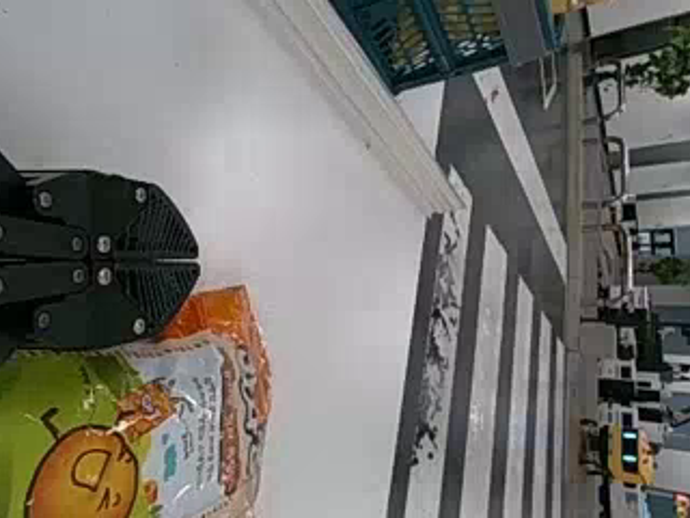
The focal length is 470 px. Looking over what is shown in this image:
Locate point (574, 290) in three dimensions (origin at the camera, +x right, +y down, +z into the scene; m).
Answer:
(2.955, 0.403, 6.015)

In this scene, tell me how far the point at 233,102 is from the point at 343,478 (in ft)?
0.98

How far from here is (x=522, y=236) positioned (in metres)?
4.15

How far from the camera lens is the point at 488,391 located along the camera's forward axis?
315.4 centimetres

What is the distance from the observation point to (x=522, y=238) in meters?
4.15

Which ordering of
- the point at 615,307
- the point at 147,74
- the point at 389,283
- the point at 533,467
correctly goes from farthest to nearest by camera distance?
the point at 615,307
the point at 533,467
the point at 389,283
the point at 147,74

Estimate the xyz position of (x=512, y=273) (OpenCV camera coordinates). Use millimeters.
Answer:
(1359, 114, 3810)

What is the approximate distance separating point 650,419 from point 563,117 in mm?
5390

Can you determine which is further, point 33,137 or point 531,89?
point 531,89

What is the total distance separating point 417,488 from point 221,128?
2.26m

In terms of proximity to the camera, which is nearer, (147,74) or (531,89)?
(147,74)

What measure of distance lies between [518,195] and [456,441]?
236.6cm

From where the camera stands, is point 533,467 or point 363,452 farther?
point 533,467

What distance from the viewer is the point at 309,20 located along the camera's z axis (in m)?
0.32

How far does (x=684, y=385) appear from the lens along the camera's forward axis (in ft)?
34.38

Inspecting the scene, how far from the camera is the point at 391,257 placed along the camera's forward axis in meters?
0.47

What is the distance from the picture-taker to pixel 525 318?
4.12 m

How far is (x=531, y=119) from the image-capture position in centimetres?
474.1

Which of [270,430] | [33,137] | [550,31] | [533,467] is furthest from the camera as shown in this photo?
[533,467]

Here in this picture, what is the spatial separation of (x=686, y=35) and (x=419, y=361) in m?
7.41

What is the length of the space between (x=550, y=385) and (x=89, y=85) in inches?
211.47

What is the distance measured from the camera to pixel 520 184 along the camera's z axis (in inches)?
164.95

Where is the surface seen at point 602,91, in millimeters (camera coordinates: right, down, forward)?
(4609, -2994, 8318)
